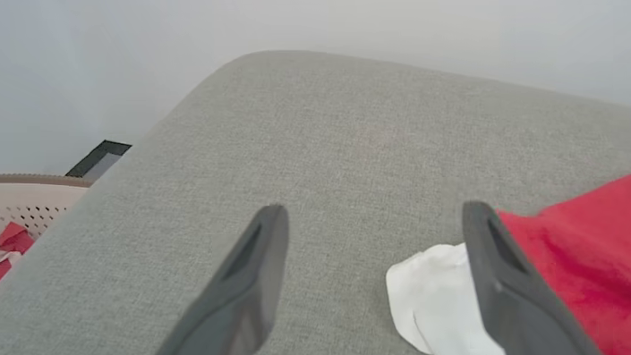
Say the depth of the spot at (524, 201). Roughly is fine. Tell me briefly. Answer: The distance from the camera to the spot at (524, 201) is 29 cm.
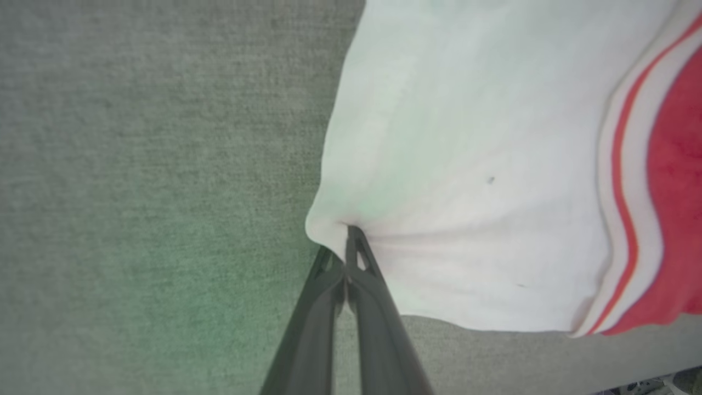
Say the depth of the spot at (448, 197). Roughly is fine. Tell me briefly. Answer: The distance from the camera to the spot at (448, 197) is 9 cm.
